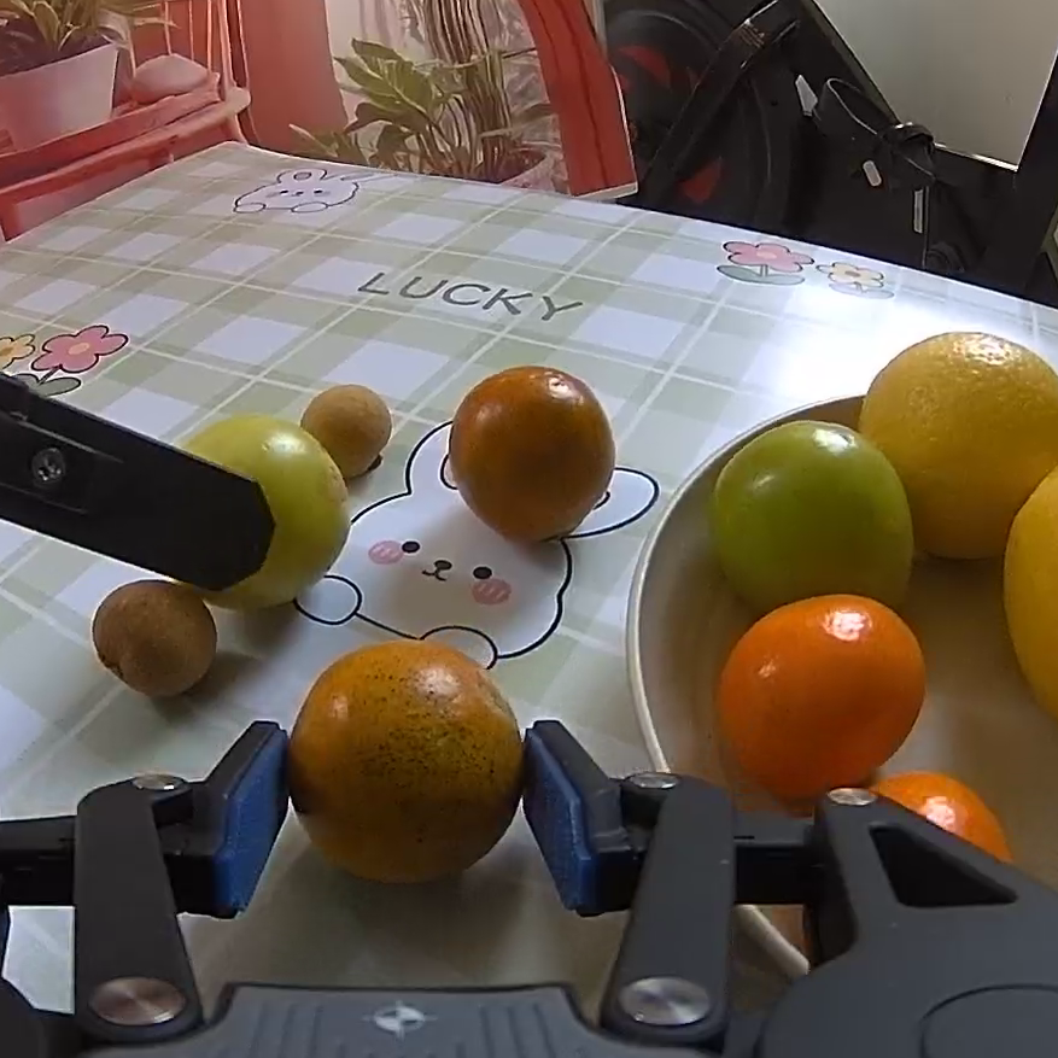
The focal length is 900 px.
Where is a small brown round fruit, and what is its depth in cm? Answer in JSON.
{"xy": [153, 631], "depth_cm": 19.2}
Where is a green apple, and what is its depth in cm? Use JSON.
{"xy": [281, 457], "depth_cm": 20.5}
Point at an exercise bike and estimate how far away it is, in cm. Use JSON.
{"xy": [757, 120], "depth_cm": 98.4}
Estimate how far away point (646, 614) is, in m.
0.175
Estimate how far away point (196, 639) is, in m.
0.196
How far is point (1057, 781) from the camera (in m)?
0.147
